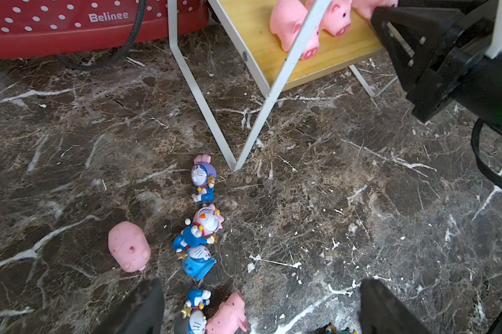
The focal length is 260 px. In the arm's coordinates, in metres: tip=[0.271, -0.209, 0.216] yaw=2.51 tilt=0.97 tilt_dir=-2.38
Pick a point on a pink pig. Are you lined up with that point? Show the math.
Pink pig: pixel (290, 11)
Going straight down, the gripper lands at: (208, 289)
Error right in the picture ≈ 0.029 m
Error up in the picture ≈ 0.179 m
Picture right, in the arm's axes = (cos(yaw), sin(yaw)) = (cos(2.51), sin(2.51)) = (-0.807, 0.590)
Picture up, in the arm's axes = (-sin(yaw), cos(yaw)) = (-0.590, -0.807)
Move = error right · picture right + error up · picture up = 0.029 · (-0.807, 0.590) + 0.179 · (-0.590, -0.807) = (-0.129, -0.127) m
New position = tip + move = (0.271, -0.209) + (-0.129, -0.127) = (0.142, -0.336) m
Distance to move = √((-0.129)² + (-0.127)²) = 0.181 m
Lined up (within 0.02 m)? 0.181 ≥ 0.02, so no
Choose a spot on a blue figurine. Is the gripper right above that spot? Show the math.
Blue figurine: pixel (196, 258)
Going straight down, the gripper lands at: (208, 289)
Error right in the picture ≈ -0.017 m
Error up in the picture ≈ 0.026 m
Picture right, in the arm's axes = (cos(yaw), sin(yaw)) = (cos(2.51), sin(2.51)) = (-0.807, 0.590)
Picture up, in the arm's axes = (-sin(yaw), cos(yaw)) = (-0.590, -0.807)
Move = error right · picture right + error up · picture up = -0.017 · (-0.807, 0.590) + 0.026 · (-0.590, -0.807) = (-0.002, -0.031) m
New position = tip + move = (0.271, -0.209) + (-0.002, -0.031) = (0.269, -0.240) m
Distance to move = √((-0.002)² + (-0.031)²) = 0.031 m
Lined up (within 0.02 m)? 0.031 ≥ 0.02, so no
